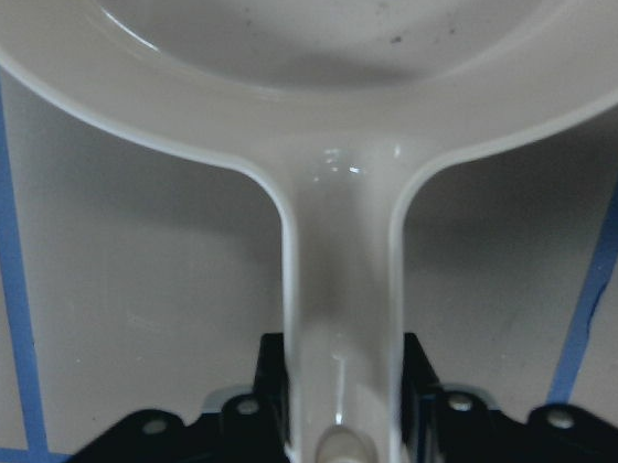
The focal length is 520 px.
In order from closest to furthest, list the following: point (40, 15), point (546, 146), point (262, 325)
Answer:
point (40, 15) < point (546, 146) < point (262, 325)

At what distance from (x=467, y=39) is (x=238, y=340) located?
14.7 centimetres

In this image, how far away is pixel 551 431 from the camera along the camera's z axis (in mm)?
102

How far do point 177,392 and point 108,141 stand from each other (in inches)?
4.52

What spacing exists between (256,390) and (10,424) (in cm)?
18.5

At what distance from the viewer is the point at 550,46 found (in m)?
0.17

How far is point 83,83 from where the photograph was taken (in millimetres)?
137

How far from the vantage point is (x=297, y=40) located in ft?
0.57

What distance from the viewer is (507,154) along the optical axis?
0.19 metres

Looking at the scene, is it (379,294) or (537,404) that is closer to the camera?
(379,294)

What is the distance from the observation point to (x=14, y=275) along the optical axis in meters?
0.21

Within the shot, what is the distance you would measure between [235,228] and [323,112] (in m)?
0.06

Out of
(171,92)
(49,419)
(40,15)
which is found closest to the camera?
(40,15)

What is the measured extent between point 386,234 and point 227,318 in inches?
3.78

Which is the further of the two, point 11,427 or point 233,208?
point 11,427

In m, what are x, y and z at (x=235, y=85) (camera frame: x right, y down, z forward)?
(-0.026, -0.051, 0.179)

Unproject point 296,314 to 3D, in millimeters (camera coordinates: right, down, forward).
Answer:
(-4, 24, 148)

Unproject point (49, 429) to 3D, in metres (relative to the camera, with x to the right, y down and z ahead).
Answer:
(-0.122, 0.093, 0.241)

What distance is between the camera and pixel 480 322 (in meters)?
0.22

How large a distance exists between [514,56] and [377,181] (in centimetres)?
6.8

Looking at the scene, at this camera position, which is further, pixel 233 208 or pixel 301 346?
pixel 233 208

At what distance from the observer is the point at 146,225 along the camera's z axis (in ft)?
0.67

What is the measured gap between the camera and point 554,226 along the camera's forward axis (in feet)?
0.66
